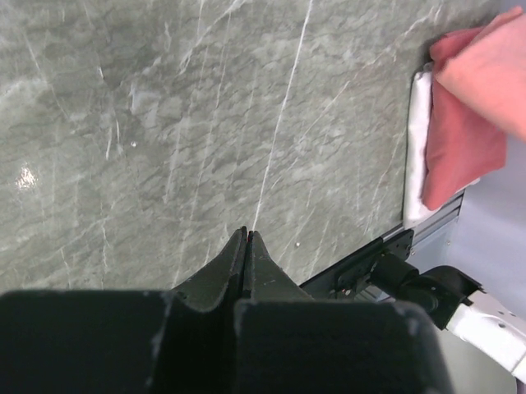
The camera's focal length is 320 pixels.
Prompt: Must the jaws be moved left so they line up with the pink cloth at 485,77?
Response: No

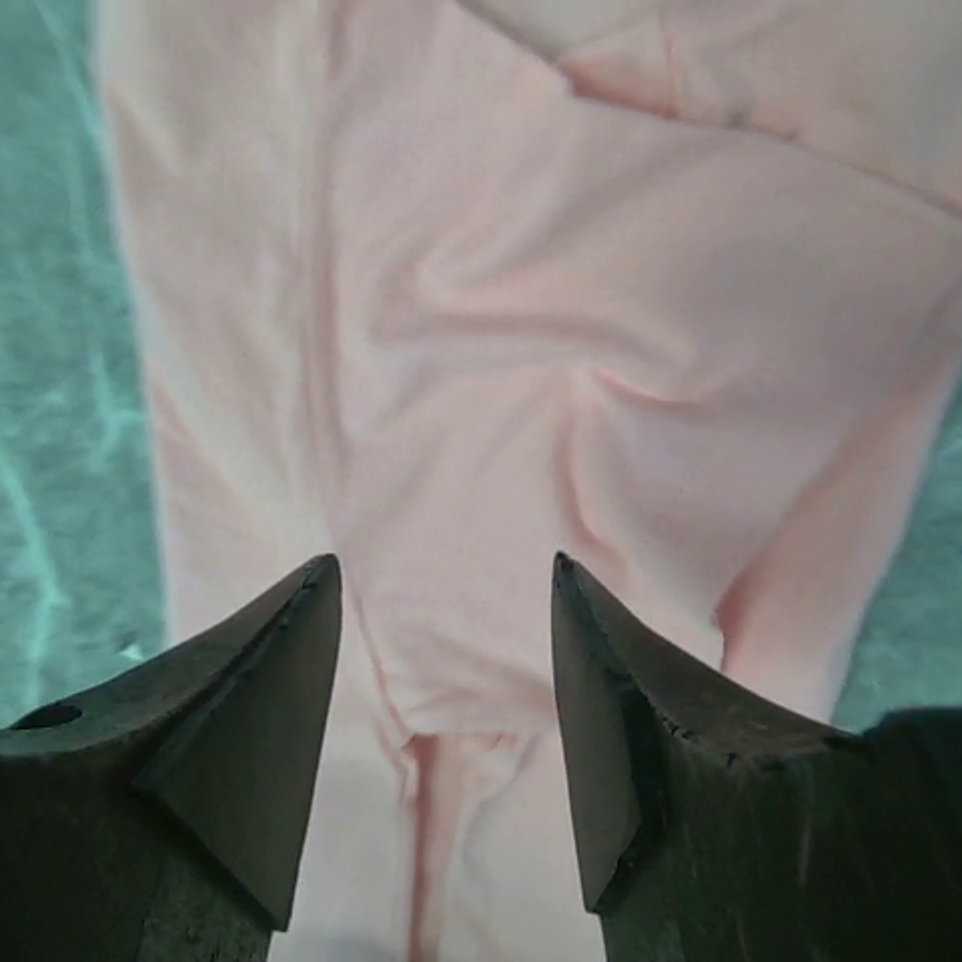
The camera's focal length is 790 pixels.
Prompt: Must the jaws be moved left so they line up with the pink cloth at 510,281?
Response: No

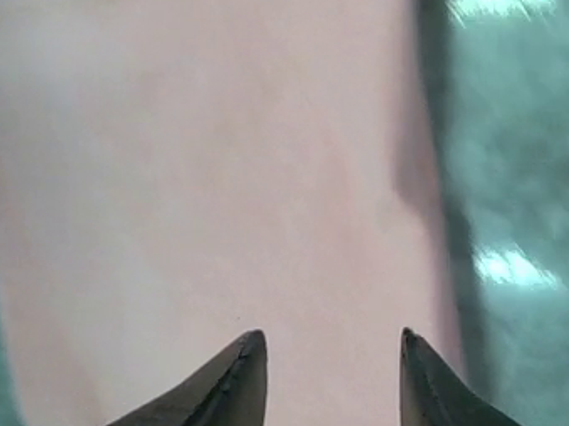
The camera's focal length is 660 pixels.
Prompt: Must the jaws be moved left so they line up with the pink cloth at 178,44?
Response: Yes

